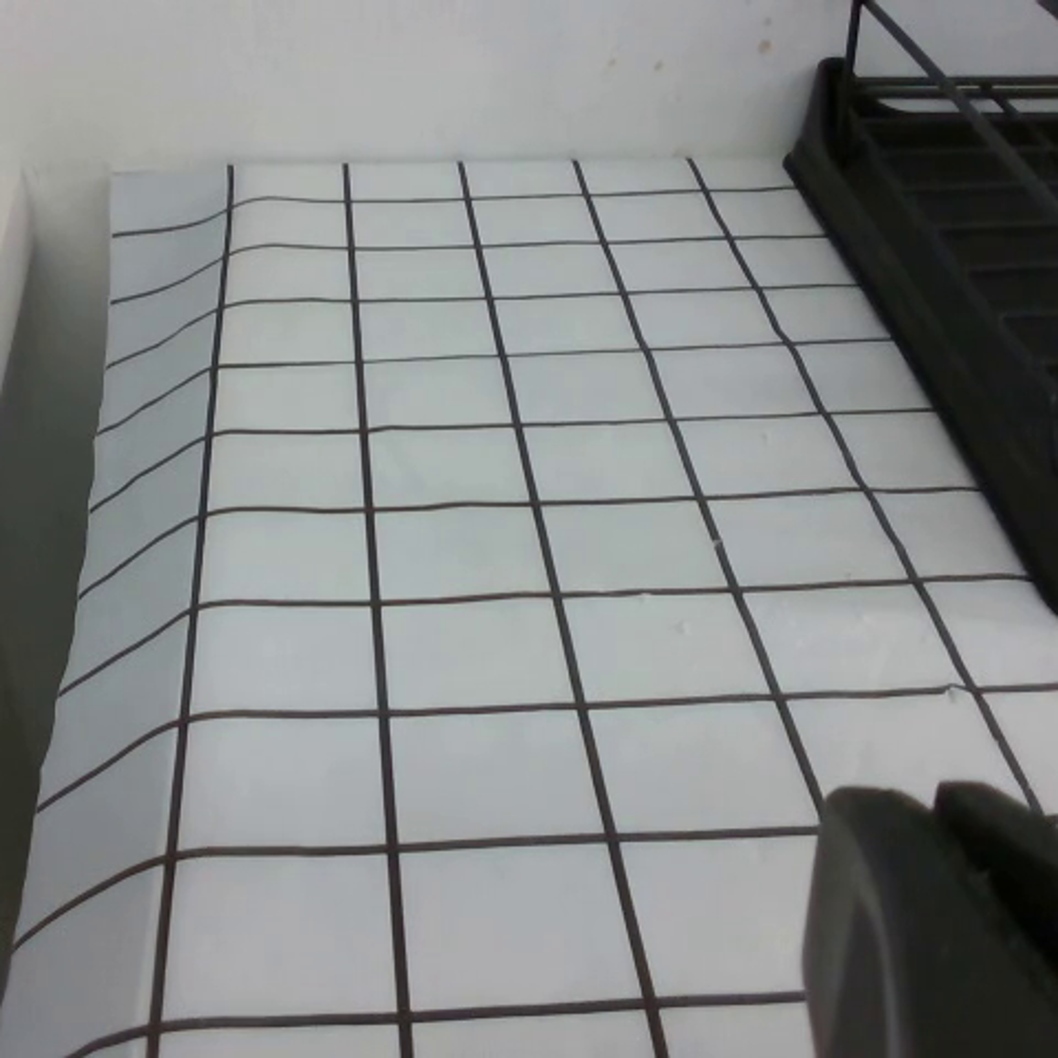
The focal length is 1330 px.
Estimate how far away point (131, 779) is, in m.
0.332
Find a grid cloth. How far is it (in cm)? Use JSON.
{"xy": [472, 618], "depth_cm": 37.1}
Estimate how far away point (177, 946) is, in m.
0.294
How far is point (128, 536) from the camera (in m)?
0.405
